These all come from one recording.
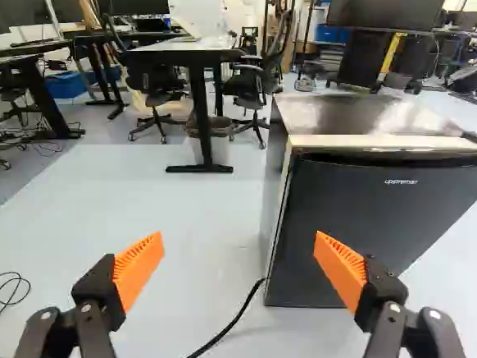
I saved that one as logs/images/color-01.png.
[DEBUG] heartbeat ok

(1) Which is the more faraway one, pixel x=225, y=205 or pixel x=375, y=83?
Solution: pixel x=375, y=83
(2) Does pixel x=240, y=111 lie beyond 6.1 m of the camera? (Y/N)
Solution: N
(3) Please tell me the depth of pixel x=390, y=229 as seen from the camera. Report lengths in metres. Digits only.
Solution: 0.51
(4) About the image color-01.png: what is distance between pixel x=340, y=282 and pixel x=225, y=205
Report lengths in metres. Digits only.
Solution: 1.24
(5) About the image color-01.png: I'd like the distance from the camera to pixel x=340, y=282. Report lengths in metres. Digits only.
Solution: 0.13
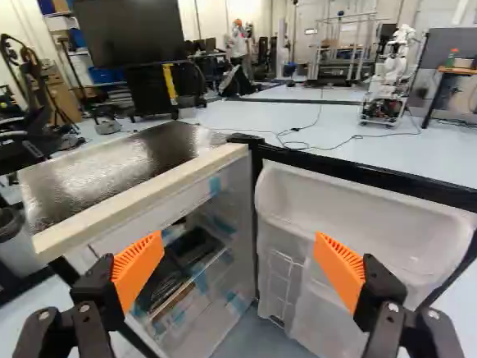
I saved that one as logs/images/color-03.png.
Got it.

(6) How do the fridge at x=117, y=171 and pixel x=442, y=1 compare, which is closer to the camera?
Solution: fridge at x=117, y=171
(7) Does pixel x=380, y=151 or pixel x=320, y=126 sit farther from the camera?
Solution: pixel x=320, y=126
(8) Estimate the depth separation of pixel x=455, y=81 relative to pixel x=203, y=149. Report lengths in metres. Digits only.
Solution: 2.03
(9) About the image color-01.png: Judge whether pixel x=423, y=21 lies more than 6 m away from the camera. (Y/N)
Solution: N
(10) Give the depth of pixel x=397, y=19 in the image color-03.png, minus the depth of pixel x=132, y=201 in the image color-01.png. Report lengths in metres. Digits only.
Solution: 4.35
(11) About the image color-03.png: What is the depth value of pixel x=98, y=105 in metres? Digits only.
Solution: 4.18
